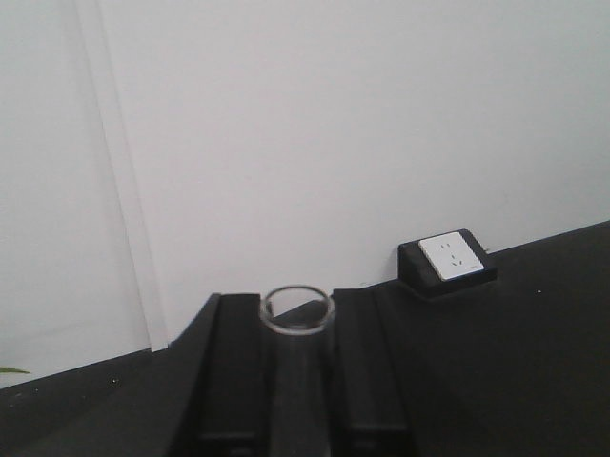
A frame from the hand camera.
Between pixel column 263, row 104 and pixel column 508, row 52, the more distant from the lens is pixel column 508, row 52.
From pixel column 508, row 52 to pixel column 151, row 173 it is 625 millimetres.
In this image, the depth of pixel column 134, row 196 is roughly 646 millimetres.
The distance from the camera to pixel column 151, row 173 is 647 millimetres.
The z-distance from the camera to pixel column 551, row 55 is 846 millimetres.
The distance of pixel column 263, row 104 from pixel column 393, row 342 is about 610 millimetres.
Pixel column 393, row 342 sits 100 millimetres from the camera.
